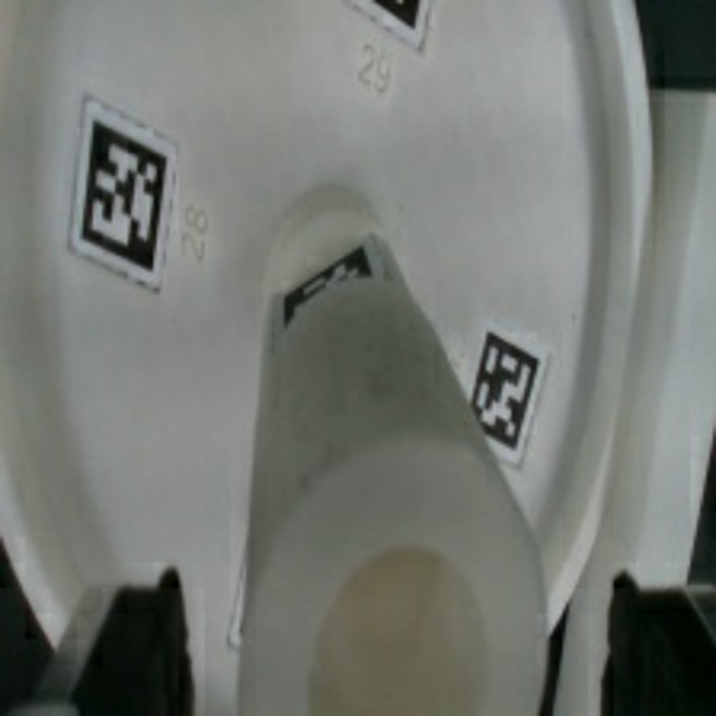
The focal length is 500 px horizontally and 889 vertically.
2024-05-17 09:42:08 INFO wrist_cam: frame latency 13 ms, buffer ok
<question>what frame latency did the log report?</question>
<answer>13 ms</answer>
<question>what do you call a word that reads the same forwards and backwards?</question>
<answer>It's called a palindrome, like "level".</answer>
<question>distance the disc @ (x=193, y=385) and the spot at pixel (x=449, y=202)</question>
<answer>0.088 meters.</answer>
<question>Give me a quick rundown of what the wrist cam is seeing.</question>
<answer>The camera looks down on a pale round plate with a raised rim and a thick cylinder sticking up towards the lens. Several square fiducial-style tags are stuck around it, with small numbers marked beside some of them. Dark gripper fingers show at the bottom left and right.</answer>
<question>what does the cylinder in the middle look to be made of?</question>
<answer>It looks like a pale, smooth plastic.</answer>
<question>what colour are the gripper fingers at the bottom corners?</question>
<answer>Black</answer>
